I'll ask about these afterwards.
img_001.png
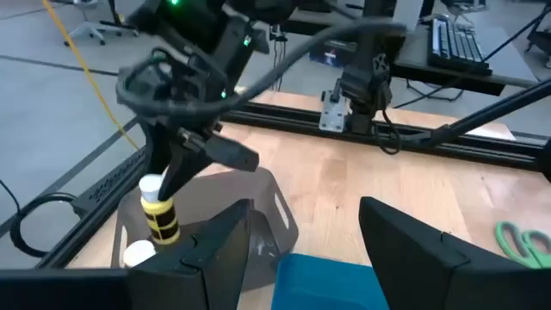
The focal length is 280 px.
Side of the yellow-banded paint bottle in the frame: left.
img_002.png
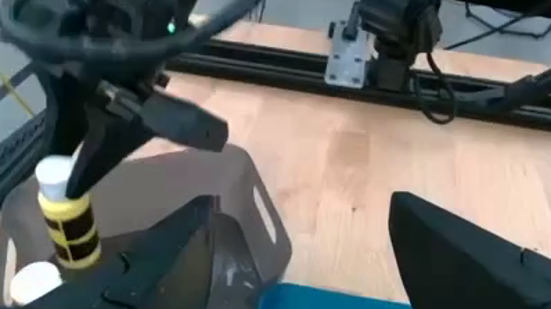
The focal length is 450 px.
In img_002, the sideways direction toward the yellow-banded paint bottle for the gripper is left.
